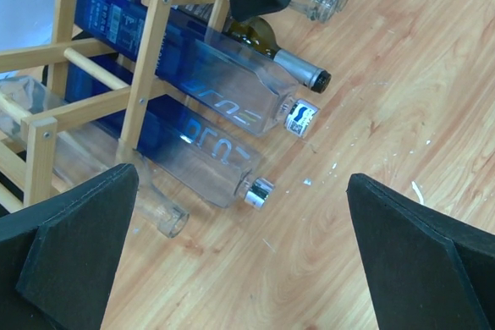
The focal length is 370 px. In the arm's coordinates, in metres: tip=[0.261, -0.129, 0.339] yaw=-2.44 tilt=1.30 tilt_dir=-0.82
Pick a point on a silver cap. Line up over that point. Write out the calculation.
Silver cap: pixel (261, 188)
Where the gripper would land: (283, 255)
Gap right in the image: about -0.018 m
Gap up in the image: about 0.060 m
Image right, in the arm's axes = (cos(yaw), sin(yaw)) = (cos(-2.44), sin(-2.44)) = (-0.764, -0.645)
Image up, in the arm's axes = (-sin(yaw), cos(yaw)) = (0.645, -0.764)
Move = gap right * image right + gap up * image up = -0.018 * (-0.764, -0.645) + 0.060 * (0.645, -0.764) = (0.052, -0.034) m
New position = tip + move = (0.261, -0.129) + (0.052, -0.034) = (0.313, -0.163) m
Distance to move = sqrt(0.052^2 + (-0.034)^2) = 0.062 m
Already lined up (within 0.02 m)? 0.062 >= 0.02, so no
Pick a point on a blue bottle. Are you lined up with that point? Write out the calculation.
Blue bottle: pixel (217, 71)
Where the gripper would land: (283, 255)
Gap right in the image: about -0.053 m
Gap up in the image: about 0.156 m
Image right, in the arm's axes = (cos(yaw), sin(yaw)) = (cos(-2.44), sin(-2.44)) = (-0.764, -0.645)
Image up, in the arm's axes = (-sin(yaw), cos(yaw)) = (0.645, -0.764)
Move = gap right * image right + gap up * image up = -0.053 * (-0.764, -0.645) + 0.156 * (0.645, -0.764) = (0.141, -0.085) m
New position = tip + move = (0.261, -0.129) + (0.141, -0.085) = (0.402, -0.214) m
Distance to move = sqrt(0.141^2 + (-0.085)^2) = 0.165 m
Lined up (within 0.02 m)? 0.165 >= 0.02, so no
